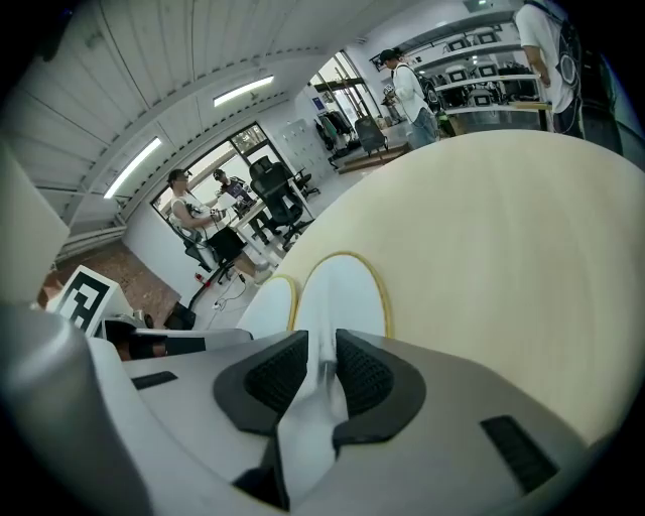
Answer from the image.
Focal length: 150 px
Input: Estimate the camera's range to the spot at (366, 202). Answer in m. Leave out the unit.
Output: 0.32
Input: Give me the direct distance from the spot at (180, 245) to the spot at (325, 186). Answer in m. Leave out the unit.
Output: 3.96
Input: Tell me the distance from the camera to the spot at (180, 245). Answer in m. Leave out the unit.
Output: 3.04
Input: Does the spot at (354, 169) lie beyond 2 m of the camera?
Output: yes
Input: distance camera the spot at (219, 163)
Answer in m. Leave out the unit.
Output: 3.24
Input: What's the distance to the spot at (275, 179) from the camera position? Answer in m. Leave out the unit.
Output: 1.67
